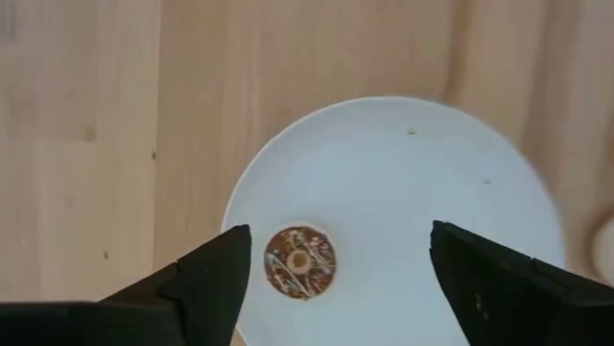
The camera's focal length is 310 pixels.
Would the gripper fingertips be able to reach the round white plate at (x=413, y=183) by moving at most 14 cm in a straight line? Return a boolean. True
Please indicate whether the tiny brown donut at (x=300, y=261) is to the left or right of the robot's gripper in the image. Left
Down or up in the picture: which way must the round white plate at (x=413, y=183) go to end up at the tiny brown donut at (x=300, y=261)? Down
